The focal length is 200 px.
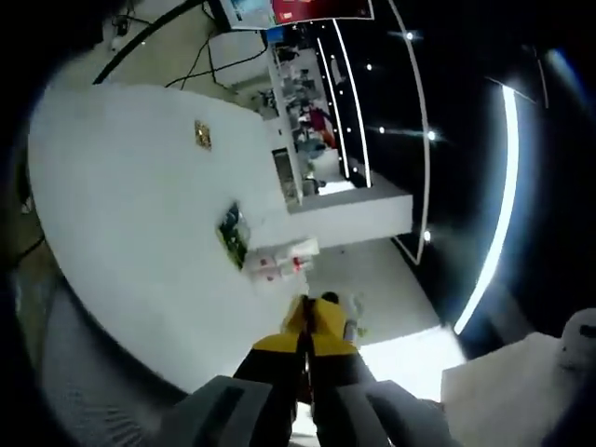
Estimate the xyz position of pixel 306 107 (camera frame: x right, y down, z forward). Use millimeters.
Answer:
(-15, -3898, 4690)

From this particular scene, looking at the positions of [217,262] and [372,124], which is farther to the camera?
[372,124]

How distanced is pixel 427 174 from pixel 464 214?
32.90 inches

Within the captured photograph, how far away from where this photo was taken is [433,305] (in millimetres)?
2592

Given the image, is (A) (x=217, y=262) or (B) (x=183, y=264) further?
(A) (x=217, y=262)

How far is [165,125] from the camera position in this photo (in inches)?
8.29

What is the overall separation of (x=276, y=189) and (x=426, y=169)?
2.470 m

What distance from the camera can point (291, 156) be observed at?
2539 millimetres

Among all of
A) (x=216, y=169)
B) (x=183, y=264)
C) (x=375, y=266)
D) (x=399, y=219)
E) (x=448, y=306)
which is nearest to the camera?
(x=183, y=264)

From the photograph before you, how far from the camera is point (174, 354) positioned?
179mm

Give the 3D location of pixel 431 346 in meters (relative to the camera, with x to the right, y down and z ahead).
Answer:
(1.753, 1.461, 2.089)

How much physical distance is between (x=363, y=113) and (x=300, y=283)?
451.4 centimetres

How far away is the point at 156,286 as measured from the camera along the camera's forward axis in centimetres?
18.6

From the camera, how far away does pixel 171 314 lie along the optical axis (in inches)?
7.85

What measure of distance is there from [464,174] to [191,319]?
2734mm

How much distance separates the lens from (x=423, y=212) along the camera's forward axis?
2762 mm

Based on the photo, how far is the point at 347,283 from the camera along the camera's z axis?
3.281 meters

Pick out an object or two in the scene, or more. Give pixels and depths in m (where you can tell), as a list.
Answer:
- white table (121,214)
- green packet (232,233): 0.426 m
